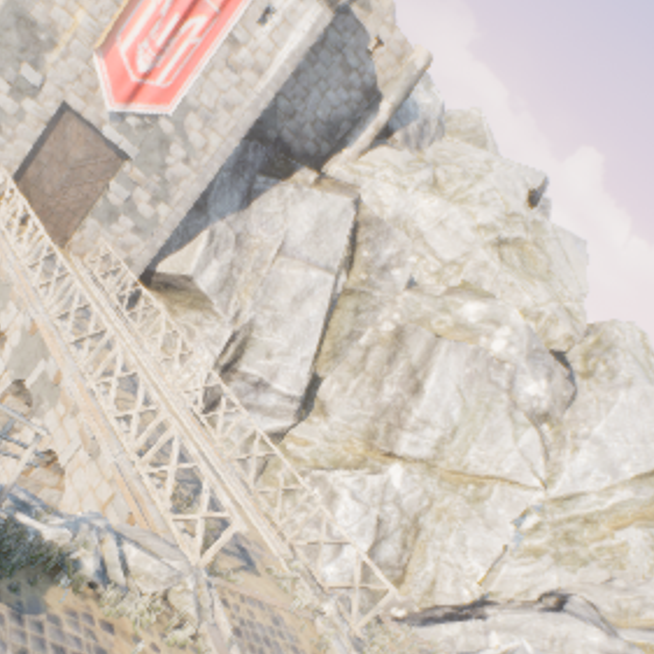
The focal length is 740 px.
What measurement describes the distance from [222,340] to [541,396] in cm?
1274

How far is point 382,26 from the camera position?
3305cm

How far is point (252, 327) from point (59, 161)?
32.5ft

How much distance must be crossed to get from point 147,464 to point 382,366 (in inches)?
776

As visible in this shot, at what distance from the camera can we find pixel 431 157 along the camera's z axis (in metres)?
36.6

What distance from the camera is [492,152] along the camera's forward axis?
1617 inches

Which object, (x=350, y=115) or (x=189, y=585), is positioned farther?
(x=350, y=115)

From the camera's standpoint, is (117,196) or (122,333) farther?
(117,196)

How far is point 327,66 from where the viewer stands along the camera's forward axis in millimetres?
32425

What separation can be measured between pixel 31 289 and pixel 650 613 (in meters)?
23.0

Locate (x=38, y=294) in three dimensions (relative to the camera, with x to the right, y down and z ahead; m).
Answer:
(-7.33, -0.86, 18.28)

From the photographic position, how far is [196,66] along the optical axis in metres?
26.2

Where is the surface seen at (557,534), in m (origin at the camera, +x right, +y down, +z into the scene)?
(8.35, 7.88, 29.21)

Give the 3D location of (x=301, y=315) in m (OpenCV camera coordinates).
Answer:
(-1.22, -0.35, 31.40)

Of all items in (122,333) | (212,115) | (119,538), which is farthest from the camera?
(212,115)

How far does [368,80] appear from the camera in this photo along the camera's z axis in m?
33.8

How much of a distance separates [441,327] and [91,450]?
2160 cm

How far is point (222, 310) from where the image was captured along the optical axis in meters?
30.0

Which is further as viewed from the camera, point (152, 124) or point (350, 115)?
point (350, 115)

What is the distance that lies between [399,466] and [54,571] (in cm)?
2234

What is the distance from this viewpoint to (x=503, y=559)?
91.8 ft

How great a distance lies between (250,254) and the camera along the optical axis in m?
31.2

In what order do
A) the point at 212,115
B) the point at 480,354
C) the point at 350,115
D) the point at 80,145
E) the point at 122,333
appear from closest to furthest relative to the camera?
1. the point at 122,333
2. the point at 80,145
3. the point at 212,115
4. the point at 480,354
5. the point at 350,115
